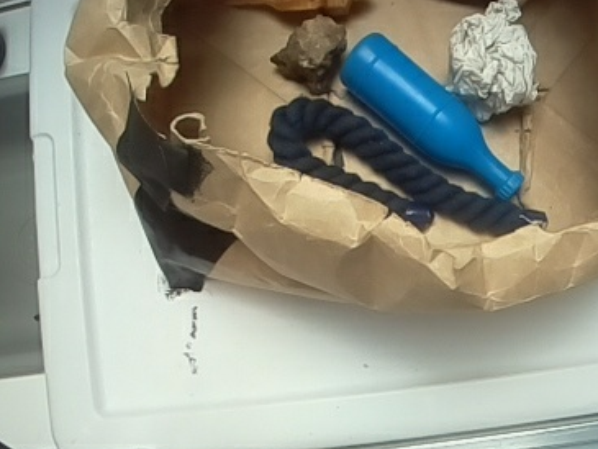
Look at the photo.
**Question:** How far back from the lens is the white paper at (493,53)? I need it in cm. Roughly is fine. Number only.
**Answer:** 27

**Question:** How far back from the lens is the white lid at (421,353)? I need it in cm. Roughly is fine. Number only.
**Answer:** 29

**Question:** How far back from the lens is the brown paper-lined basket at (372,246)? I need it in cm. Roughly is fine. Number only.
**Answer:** 19

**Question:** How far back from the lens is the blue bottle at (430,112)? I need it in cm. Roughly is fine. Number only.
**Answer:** 28

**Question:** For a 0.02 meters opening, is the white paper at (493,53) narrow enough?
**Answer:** no

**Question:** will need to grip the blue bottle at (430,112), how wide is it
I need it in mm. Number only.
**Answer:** 32

